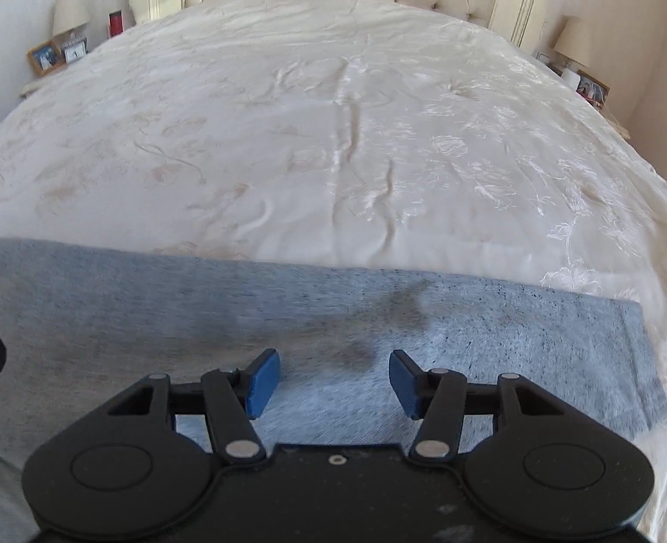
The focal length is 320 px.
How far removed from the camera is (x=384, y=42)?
69.8 cm

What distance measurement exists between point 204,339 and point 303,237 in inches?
4.26

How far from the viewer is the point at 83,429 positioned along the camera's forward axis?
0.049 meters

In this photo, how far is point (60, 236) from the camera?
21.7 centimetres

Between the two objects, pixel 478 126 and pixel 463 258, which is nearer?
pixel 463 258

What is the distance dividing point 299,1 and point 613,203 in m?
1.096

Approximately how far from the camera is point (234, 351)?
16.7 cm

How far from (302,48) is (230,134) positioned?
0.448 m

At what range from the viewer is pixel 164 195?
10.24 inches

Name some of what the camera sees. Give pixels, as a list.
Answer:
- lamp (578, 39)
- pants (504, 331)

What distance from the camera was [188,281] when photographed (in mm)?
192

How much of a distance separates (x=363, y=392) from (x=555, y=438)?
0.391ft

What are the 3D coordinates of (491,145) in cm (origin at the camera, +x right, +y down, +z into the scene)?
(21.5, -17.2, 38.4)

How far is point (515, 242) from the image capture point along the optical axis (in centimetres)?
26.8

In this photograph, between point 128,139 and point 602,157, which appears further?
point 602,157

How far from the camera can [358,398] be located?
0.160 metres

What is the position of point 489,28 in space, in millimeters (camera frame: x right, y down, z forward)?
(682, -1077, 1013)

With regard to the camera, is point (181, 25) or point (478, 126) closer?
point (478, 126)
